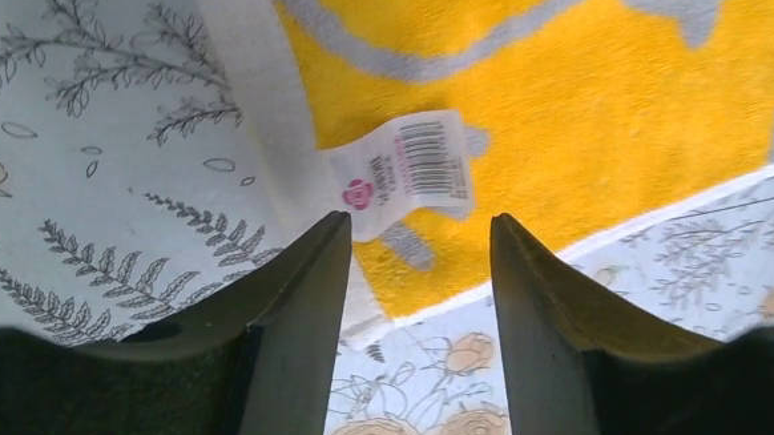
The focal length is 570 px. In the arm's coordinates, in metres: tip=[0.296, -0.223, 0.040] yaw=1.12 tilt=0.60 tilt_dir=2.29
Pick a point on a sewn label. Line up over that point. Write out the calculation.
Sewn label: at (400, 169)
Spot straight below the gripper: (397, 185)
Error right in the picture ≈ 0.001 m
Error up in the picture ≈ 0.005 m
Picture right, in the arm's axes = (cos(yaw), sin(yaw)) = (cos(1.12), sin(1.12)) = (0.436, 0.900)
Picture up, in the arm's axes = (-sin(yaw), cos(yaw)) = (-0.900, 0.436)
Move = error right × picture right + error up × picture up = 0.001 × (0.436, 0.900) + 0.005 × (-0.900, 0.436) = (-0.004, 0.003) m
Target = tip + move = (0.296, -0.223) + (-0.004, 0.003) = (0.292, -0.220) m
Length of the move = √((-0.004)² + 0.003²) = 0.005 m
Lined up already (within 0.02 m)? 0.005 < 0.02, so yes
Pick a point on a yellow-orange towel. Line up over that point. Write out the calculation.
Yellow-orange towel: at (678, 7)
Spot straight below the gripper: (397, 185)
Error right in the picture ≈ 0.091 m
Error up in the picture ≈ 0.052 m
Picture right, in the arm's axes = (cos(yaw), sin(yaw)) = (cos(1.12), sin(1.12)) = (0.436, 0.900)
Picture up, in the arm's axes = (-sin(yaw), cos(yaw)) = (-0.900, 0.436)
Move = error right × picture right + error up × picture up = 0.091 × (0.436, 0.900) + 0.052 × (-0.900, 0.436) = (-0.007, 0.105) m
Target = tip + move = (0.296, -0.223) + (-0.007, 0.105) = (0.289, -0.118) m
Length of the move = √((-0.007)² + 0.105²) = 0.105 m
Lined up already (within 0.02 m)? 0.105 ≥ 0.02, so no
